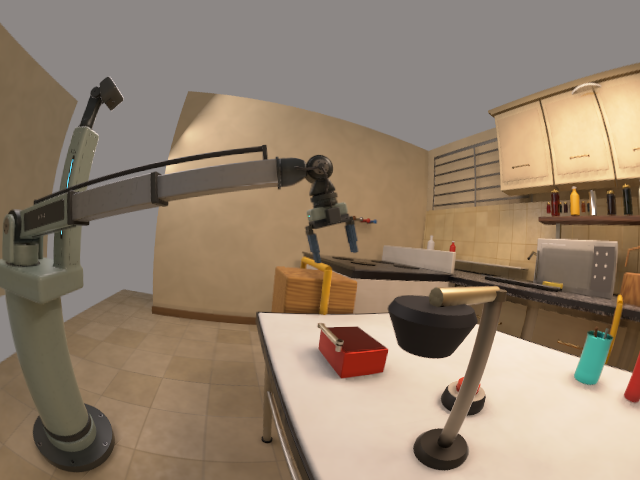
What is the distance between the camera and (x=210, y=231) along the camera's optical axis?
2531 millimetres

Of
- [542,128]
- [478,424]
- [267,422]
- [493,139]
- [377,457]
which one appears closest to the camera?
[377,457]

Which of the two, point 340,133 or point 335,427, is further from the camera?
point 340,133

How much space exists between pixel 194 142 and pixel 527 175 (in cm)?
351.3

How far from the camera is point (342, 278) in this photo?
3.987ft

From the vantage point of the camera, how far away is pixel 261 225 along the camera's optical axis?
271.9cm

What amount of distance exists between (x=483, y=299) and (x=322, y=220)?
40.7cm

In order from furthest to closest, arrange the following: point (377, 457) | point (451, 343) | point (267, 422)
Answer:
point (267, 422), point (377, 457), point (451, 343)

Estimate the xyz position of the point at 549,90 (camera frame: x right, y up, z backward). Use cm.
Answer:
(210.6, 137.2, -117.9)

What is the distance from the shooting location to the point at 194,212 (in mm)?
2462

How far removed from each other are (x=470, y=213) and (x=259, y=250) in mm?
2611

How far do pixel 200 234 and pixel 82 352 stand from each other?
177.2 centimetres

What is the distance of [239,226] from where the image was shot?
263.7 centimetres

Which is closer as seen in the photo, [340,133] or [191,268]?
[191,268]

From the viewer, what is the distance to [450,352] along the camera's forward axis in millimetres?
194

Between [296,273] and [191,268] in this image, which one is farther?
[191,268]

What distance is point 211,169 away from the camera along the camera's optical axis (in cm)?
51.4

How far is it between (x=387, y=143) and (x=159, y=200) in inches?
131.28

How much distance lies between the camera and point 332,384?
1.652 ft

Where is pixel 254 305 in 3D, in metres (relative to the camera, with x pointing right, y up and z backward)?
(-0.774, -0.774, -2.717)

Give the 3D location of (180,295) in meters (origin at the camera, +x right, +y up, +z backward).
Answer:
(-1.612, -0.641, -2.427)

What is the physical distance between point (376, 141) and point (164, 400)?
11.967 feet

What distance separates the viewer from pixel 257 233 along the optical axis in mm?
2707
